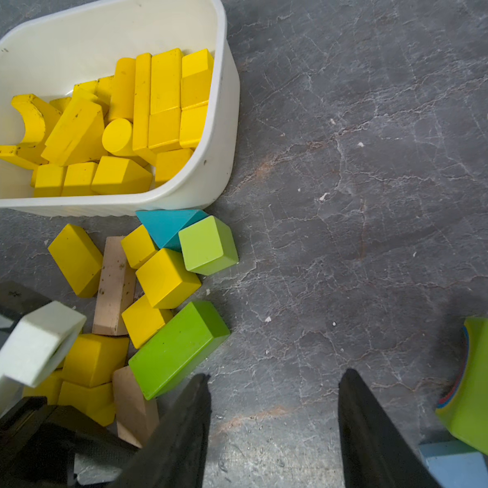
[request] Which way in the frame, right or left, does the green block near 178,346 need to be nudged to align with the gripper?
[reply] right
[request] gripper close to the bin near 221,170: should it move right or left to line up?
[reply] left
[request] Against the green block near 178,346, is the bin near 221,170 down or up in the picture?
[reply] up
